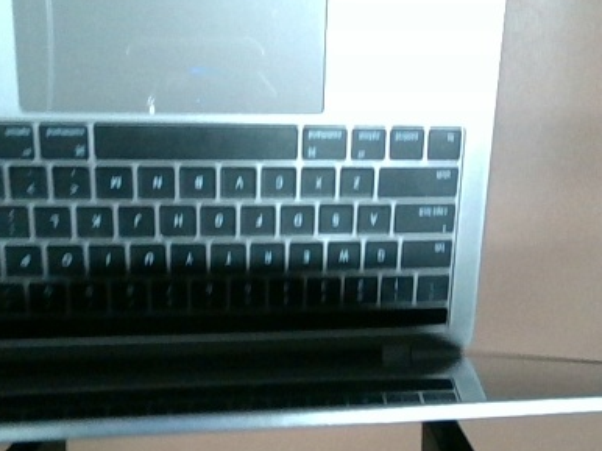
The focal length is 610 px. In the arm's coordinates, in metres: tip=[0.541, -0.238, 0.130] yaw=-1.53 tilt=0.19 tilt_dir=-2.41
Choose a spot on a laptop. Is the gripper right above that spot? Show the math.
Laptop: at (158, 136)
Where the gripper would land: (230, 265)
Offset right in the picture ≈ -0.030 m
Offset up in the picture ≈ 0.063 m
Picture right, in the arm's axes = (cos(yaw), sin(yaw)) = (cos(-1.53), sin(-1.53)) = (0.041, -0.999)
Picture up, in the arm's axes = (-sin(yaw), cos(yaw)) = (0.999, 0.041)
Move = offset right × picture right + offset up × picture up = -0.030 × (0.041, -0.999) + 0.063 × (0.999, 0.041) = (0.062, 0.033) m
Target = tip + move = (0.541, -0.238) + (0.062, 0.033) = (0.603, -0.205) m
Distance to move = √(0.062² + 0.033²) = 0.070 m
Lined up (within 0.02 m)? 0.070 ≥ 0.02, so no
